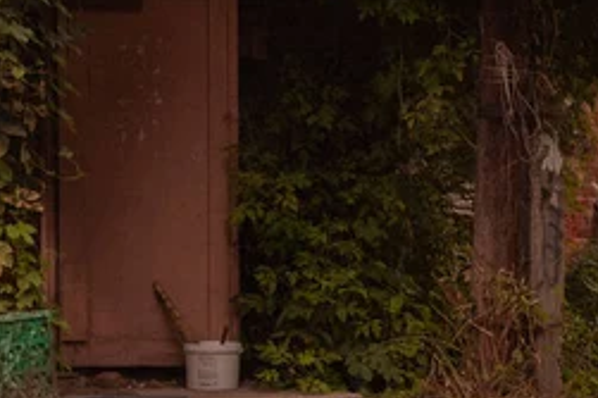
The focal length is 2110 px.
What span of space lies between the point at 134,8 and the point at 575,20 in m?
2.51

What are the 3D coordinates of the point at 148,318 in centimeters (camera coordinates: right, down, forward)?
(-86, 68, 1206)

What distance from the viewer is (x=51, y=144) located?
38.6 feet

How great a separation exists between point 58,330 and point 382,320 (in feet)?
6.15

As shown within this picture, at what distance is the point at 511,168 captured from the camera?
11.6 metres

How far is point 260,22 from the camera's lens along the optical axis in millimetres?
12884

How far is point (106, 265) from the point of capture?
12.0m

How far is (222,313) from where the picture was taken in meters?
12.1

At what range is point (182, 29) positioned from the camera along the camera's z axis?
12.1 meters

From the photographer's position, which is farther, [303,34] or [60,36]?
[303,34]

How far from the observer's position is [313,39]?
1281 centimetres

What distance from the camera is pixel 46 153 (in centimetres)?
1172

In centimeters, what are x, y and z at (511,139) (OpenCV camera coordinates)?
(116, -33, 1157)

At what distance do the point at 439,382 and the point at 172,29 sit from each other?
2.51 m

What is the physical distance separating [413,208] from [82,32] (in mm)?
2301

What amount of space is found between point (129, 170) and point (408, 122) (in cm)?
161

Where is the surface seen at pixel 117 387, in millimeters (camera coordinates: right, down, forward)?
(-1018, 1057, 11897)

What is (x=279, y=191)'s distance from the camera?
1222cm

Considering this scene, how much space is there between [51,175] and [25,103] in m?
0.79
